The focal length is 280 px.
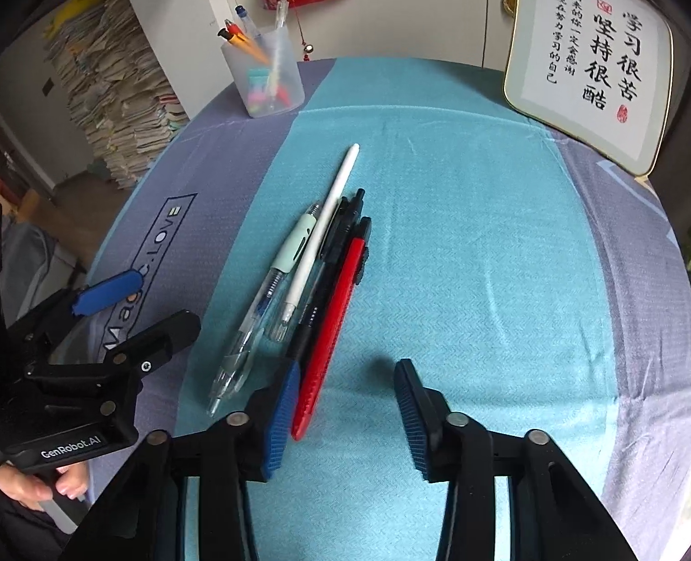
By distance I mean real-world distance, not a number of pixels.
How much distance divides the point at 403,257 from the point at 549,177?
0.147 metres

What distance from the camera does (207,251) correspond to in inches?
7.01

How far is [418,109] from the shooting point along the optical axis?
0.225m

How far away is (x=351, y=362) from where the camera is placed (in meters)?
0.131

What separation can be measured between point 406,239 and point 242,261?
101 mm

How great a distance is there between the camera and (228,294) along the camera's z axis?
15.9 centimetres

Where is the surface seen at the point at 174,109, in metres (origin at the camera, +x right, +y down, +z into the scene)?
(-0.589, -0.599, 0.709)

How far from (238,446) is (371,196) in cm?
16.0

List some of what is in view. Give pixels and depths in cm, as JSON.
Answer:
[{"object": "mint green pen", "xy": [295, 241], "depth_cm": 15.9}, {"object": "red pen", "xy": [333, 329], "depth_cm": 13.1}, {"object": "white pen", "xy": [326, 214], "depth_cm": 16.9}, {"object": "tablecloth", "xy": [465, 255], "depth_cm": 15.0}]

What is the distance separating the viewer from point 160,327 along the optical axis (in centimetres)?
11.0

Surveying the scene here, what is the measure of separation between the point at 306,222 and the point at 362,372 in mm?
91

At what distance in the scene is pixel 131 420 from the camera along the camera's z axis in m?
0.073

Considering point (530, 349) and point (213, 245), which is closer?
point (530, 349)

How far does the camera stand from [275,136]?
0.759ft

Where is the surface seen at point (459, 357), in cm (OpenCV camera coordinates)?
(5.5, 3.7, 12.4)

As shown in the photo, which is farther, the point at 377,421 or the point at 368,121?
the point at 368,121

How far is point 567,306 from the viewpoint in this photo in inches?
4.93

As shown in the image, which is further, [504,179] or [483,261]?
[504,179]
